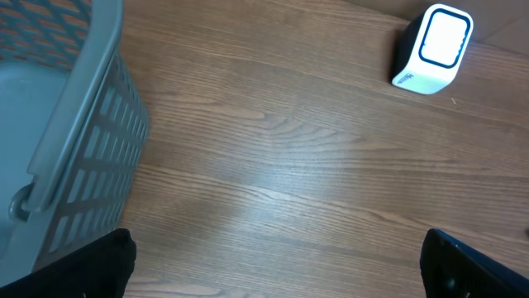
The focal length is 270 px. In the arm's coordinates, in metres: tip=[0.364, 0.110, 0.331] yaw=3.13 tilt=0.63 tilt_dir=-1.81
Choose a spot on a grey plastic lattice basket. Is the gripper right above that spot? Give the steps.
Grey plastic lattice basket: pixel (74, 118)
Spot straight below the gripper: (229, 204)
Offset right in the image ~ -0.105 m
Offset up in the image ~ 0.060 m
Image right, in the arm's axes = (cos(yaw), sin(yaw)) = (cos(3.13), sin(3.13)) = (-1.000, 0.012)
Image up, in the arm's axes = (-sin(yaw), cos(yaw)) = (-0.012, -1.000)
Move = offset right * image right + offset up * image up = -0.105 * (-1.000, 0.012) + 0.060 * (-0.012, -1.000) = (0.104, -0.061) m
New position = tip + move = (0.364, 0.110) + (0.104, -0.061) = (0.468, 0.049) m
Distance to move = sqrt(0.104**2 + (-0.061)**2) = 0.121 m
Lined up (within 0.02 m)? 0.121 >= 0.02, so no
